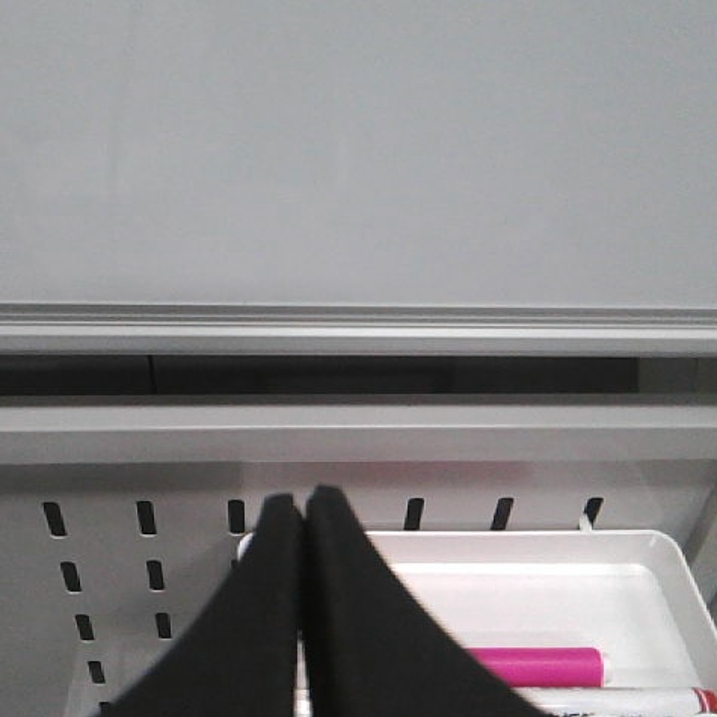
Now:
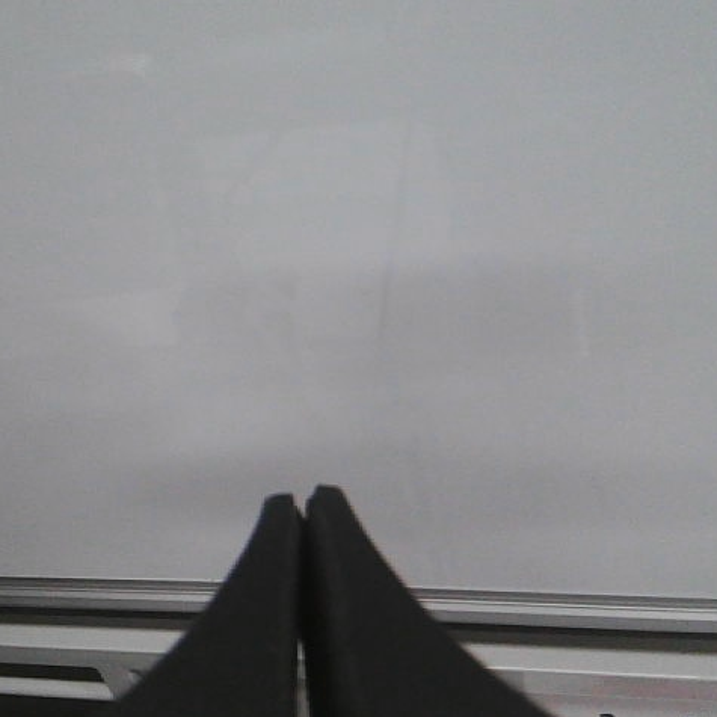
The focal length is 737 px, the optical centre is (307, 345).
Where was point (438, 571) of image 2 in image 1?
[137, 289]
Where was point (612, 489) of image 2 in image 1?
[344, 163]
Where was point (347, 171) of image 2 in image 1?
out of view
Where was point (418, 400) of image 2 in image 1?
out of view
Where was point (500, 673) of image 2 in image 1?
[210, 437]
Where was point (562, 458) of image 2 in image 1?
[289, 105]
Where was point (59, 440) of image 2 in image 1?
out of view
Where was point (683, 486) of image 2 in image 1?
[422, 162]
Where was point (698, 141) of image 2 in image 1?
out of view
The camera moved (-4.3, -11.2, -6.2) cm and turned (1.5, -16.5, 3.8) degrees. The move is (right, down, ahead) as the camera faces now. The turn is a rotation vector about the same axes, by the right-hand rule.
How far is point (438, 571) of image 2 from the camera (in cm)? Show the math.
Same point in image 1: (137, 289)
Lens distortion: small
With the camera's turn undone = (137, 289) rotated by (-1.5, 16.5, -3.8) degrees = (350, 314)
Parallax in y = 314 - 571 = -257 px
Pixels from centre = 314 - 345 = -31 px
Depth = (focal length * move down - pixels from centre * move ahead) / parallax = (737 * (-11.2) - (-31) * (-6.2)) / (-257) = (-8254.4 - 192.2) / (-257) = -8446.6 / (-257) = 32.9 cm
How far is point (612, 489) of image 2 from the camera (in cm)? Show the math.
Same point in image 1: (344, 163)
Lens distortion: small
With the camera's turn undone = (344, 163) rotated by (-1.5, 16.5, -3.8) degrees = (552, 164)
Parallax in y = 164 - 489 = -325 px
Pixels from centre = 164 - 345 = -181 px
Depth = (focal length * move down - pixels from centre * move ahead) / parallax = (737 * (-11.2) - (-181) * (-6.2)) / (-325) = (-8254.4 - 1122.2) / (-325) = -9376.6 / (-325) = 28.9 cm
